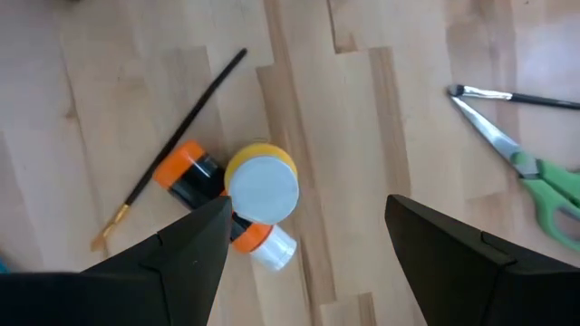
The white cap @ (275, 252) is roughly 0.024 meters across.
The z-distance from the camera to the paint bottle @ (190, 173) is 0.175 meters.
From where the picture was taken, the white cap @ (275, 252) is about 0.190 meters away.
